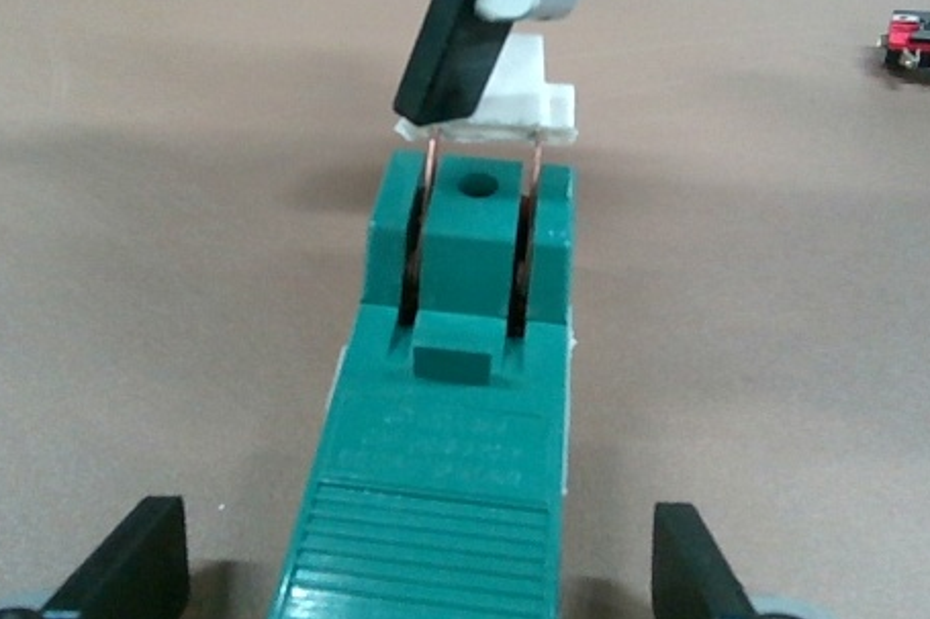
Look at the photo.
What's the horizontal offset of the load switch at 454,446 from the tool tip in this view, in inches?
Right by 0.3 inches.
From the wrist camera's point of view, how high or low is the load switch at 454,446 relative to the gripper's aim, in inches?
Up by 1.2 inches.
